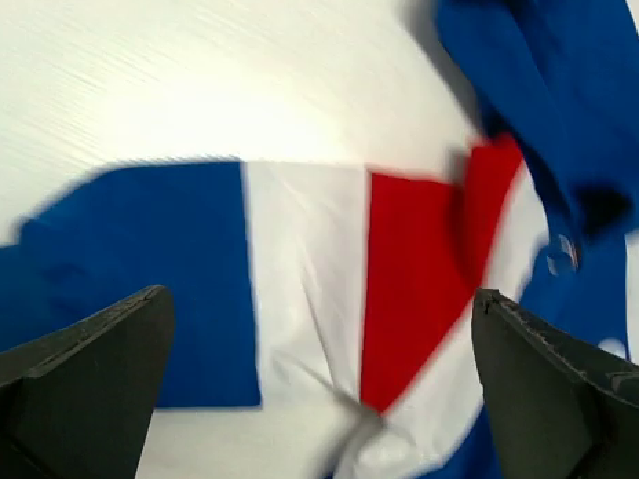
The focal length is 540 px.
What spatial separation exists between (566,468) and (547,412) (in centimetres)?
1.0

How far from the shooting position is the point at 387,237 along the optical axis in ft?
1.217

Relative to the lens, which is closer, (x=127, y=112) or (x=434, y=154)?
(x=127, y=112)

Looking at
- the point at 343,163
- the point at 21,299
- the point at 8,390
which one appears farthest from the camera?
the point at 343,163

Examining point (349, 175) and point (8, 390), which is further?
point (349, 175)

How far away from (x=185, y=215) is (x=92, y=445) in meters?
0.241

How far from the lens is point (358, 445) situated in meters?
0.357

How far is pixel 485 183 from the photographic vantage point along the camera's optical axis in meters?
0.375

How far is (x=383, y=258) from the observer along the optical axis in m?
0.367

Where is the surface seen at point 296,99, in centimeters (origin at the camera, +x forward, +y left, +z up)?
(37.0, 1.5, 9.5)

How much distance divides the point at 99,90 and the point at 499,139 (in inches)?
10.85

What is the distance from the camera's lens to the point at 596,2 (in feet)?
1.355

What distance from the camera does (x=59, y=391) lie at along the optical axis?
9.2cm

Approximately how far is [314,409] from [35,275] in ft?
0.633

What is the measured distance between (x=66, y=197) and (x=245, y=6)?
16.9cm

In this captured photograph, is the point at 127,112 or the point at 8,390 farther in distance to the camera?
the point at 127,112

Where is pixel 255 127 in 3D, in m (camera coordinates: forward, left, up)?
(0.359, 0.042, 0.074)

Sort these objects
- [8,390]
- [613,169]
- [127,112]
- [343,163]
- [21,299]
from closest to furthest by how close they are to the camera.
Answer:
[8,390] < [21,299] < [127,112] < [343,163] < [613,169]

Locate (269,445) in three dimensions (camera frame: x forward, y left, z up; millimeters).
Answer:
(359, 33, -136)

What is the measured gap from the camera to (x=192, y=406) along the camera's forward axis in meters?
0.340

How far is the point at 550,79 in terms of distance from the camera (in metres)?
0.410

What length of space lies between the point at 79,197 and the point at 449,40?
0.269 m

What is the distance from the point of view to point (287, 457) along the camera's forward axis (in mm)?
362
